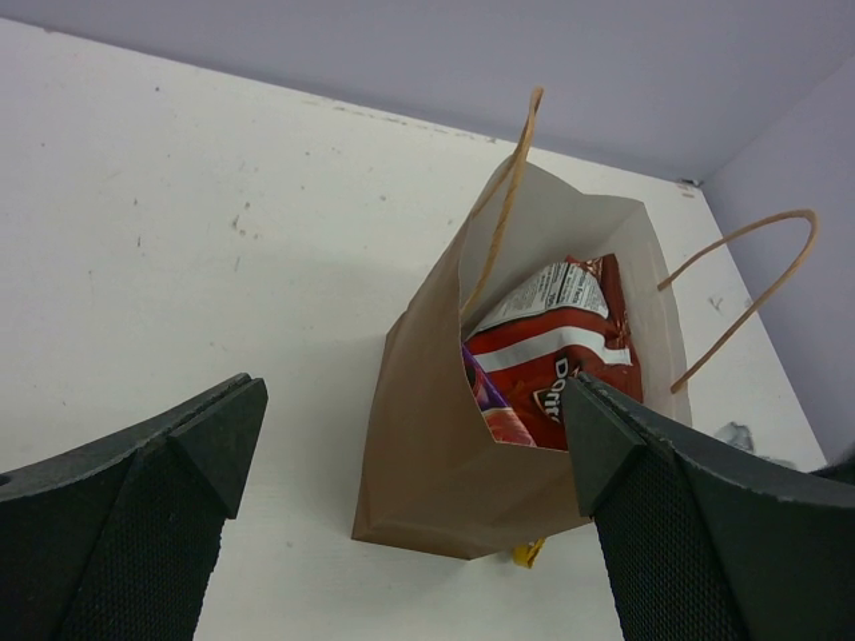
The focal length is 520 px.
1. how far is the bag at pixel (446, 490) in front of gripper along the direction its pointing
(A) 2.4 centimetres
(B) 4.9 centimetres
B
2. Need the left-right offset of the bag at pixel (446, 490) wrt the fingertips.
1.5 centimetres to the right.
